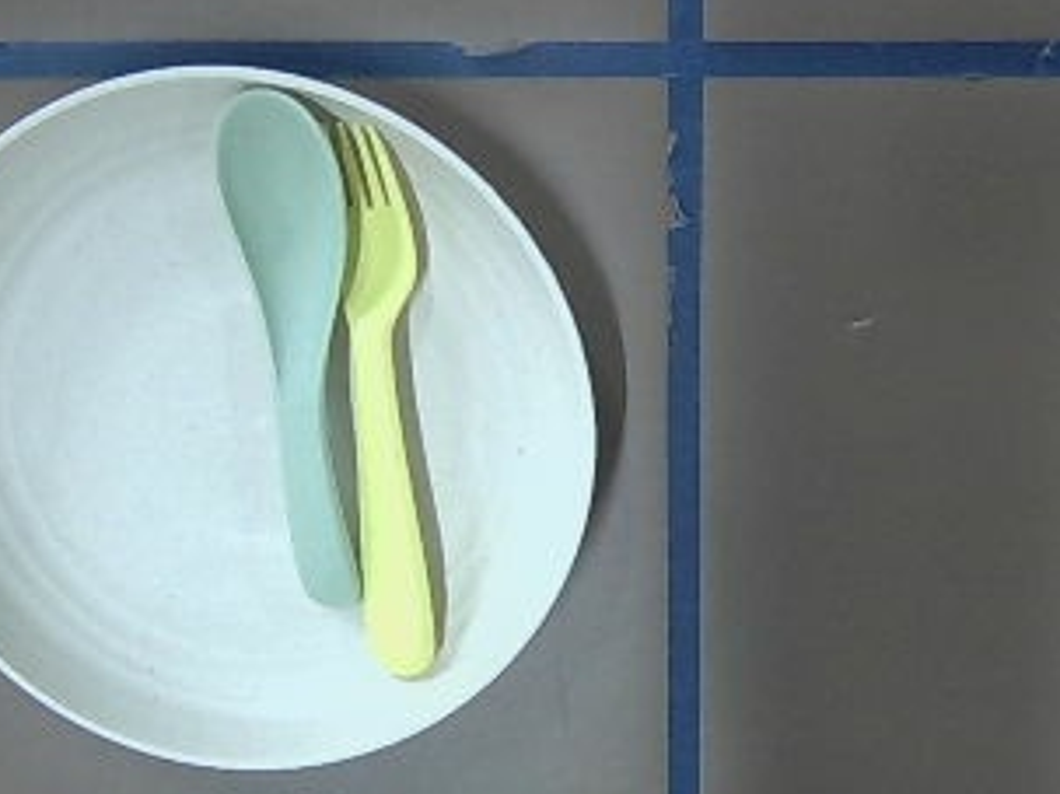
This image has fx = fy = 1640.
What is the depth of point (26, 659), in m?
0.475
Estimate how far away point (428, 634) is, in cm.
47.4
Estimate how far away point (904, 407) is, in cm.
47.7
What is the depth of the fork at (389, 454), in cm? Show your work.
Physical size ≈ 15.6 cm
Opposite edges: (373, 126), (400, 678)
Size in pixels = √((400 - 373)² + (678 - 126)²) = 553 px
Distance from the camera = focal length × physical size / size in pixels = 1640 × 15.6 / 553 = 46.3 cm
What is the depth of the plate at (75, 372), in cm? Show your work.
Physical size ≈ 19.8 cm
Opposite edges: (236, 68), (236, 767)
Size in pixels = 767 - 68 = 699 px
Distance from the camera = focal length × physical size / size in pixels = 1640 × 19.8 / 699 = 46.5 cm
